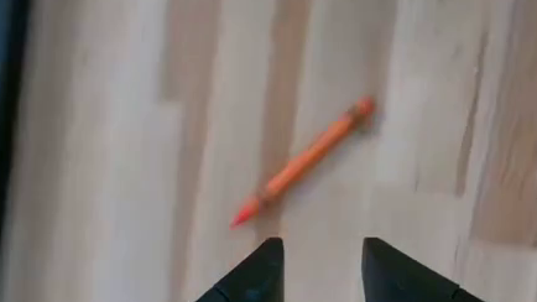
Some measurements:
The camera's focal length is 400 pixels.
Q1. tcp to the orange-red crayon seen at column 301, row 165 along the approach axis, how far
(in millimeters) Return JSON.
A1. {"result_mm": 97}

